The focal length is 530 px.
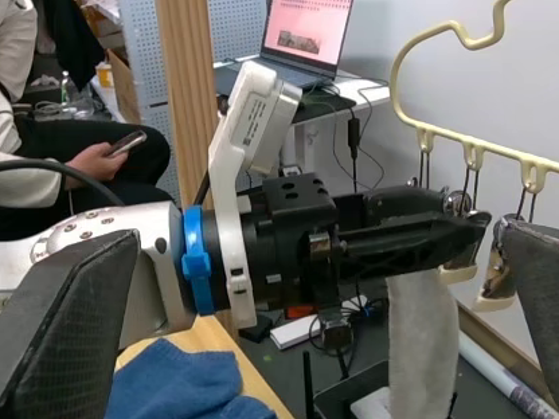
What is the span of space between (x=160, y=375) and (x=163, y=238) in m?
0.260

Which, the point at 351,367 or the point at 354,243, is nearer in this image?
the point at 354,243

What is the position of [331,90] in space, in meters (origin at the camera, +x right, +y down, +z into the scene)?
(0.117, -0.269, 1.181)

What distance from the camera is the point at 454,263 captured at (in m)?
0.261

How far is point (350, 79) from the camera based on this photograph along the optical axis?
48.89 inches

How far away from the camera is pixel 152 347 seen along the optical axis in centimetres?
47.3

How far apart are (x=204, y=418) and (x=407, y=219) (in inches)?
10.11

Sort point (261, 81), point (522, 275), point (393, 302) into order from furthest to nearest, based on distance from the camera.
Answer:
1. point (393, 302)
2. point (261, 81)
3. point (522, 275)

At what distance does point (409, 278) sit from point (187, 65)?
0.321 metres

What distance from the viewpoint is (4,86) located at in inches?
43.16

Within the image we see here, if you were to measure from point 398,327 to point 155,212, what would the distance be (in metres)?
0.147

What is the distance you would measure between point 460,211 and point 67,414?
0.220 m

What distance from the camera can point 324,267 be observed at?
235 millimetres

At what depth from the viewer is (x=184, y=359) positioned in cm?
45.9

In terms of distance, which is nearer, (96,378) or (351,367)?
(96,378)

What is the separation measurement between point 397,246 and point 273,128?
79 mm

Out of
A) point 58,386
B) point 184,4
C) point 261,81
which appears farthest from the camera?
point 184,4

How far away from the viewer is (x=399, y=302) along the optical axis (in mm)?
282

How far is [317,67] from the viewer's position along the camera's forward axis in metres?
1.285

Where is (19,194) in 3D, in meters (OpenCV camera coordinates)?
(-0.469, -0.028, 0.942)

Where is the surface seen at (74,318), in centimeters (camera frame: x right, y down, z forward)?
(-2.9, 1.6, 7.6)

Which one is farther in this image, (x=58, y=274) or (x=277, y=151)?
(x=277, y=151)

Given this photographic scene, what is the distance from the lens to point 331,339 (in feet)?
0.808
